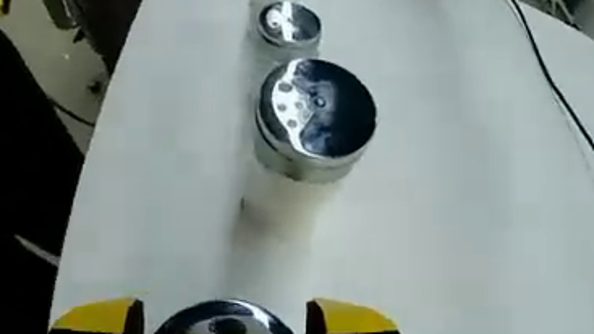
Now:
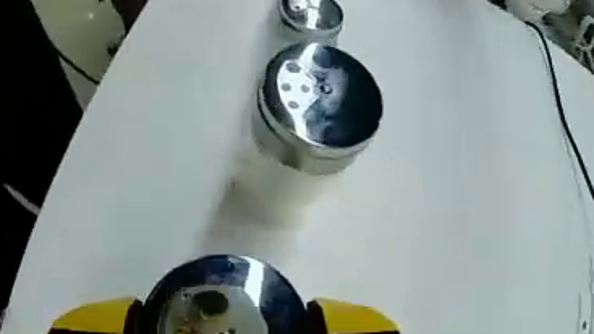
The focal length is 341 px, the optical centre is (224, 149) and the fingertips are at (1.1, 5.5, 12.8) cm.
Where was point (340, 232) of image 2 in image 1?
[352, 239]
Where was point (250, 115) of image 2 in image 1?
[250, 137]
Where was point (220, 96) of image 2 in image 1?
[214, 121]
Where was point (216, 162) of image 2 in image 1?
[220, 188]
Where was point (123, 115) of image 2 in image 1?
[124, 156]
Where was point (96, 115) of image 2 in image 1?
[97, 158]
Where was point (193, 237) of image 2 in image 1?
[207, 256]
